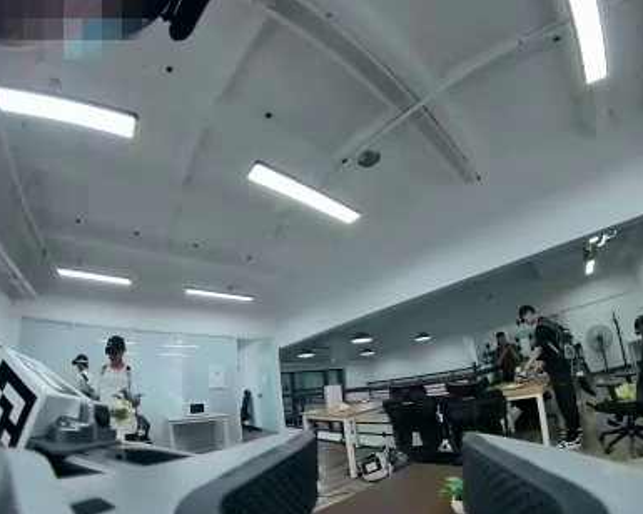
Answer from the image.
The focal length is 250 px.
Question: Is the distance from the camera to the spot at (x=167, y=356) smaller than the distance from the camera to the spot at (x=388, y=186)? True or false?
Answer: false

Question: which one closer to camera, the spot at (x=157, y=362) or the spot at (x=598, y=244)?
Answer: That's the spot at (x=598, y=244).

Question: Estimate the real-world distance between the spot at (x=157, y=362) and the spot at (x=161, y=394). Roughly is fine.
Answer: I'd say 2 ft.

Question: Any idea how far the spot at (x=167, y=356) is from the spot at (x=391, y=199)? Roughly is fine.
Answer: Straight line: 17 ft.

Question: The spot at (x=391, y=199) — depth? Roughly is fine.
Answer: 12 ft, roughly.

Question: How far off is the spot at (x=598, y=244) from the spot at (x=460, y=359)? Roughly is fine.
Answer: About 12 ft apart.

